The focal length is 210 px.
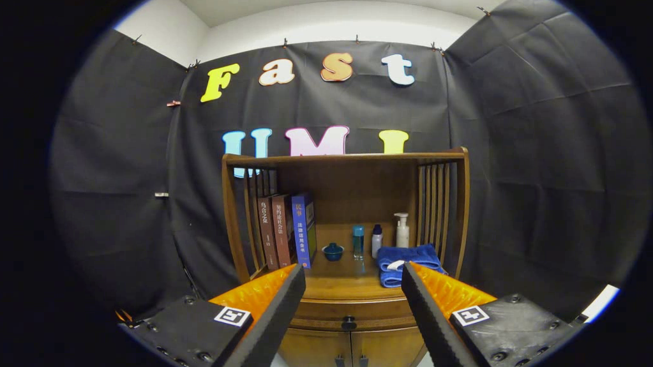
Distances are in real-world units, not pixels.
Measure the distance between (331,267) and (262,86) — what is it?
49.53 inches

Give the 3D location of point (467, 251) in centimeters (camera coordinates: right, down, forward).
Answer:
(75.4, 43.8, 89.5)

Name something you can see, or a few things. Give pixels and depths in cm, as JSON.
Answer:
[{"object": "small dark-capped bottle", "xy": [377, 240], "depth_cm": 65.8}, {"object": "countertop", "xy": [345, 281], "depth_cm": 51.6}, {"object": "folded blue towel", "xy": [419, 254], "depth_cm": 51.4}, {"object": "small blue bowl-like dish", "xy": [332, 252], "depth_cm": 65.2}, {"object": "small dark knob", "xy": [348, 323], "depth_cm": 40.4}, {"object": "white pump bottle", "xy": [401, 230], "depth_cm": 64.5}]

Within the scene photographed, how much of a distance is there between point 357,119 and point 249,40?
1287 millimetres

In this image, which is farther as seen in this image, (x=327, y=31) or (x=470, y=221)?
(x=327, y=31)

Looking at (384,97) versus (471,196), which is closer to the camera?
(471,196)

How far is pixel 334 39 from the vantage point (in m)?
1.240

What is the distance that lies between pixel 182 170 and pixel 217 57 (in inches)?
42.42

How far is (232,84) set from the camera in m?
1.182

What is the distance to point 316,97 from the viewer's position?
1181mm

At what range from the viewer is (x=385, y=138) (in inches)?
45.05

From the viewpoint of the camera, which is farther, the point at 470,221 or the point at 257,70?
the point at 257,70

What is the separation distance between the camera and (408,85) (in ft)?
3.795

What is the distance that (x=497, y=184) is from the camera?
0.747m

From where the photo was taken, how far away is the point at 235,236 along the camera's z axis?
448mm

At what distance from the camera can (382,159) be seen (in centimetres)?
42.0

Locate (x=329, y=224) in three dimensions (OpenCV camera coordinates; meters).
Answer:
(0.009, 0.177, 0.766)

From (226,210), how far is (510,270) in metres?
1.107
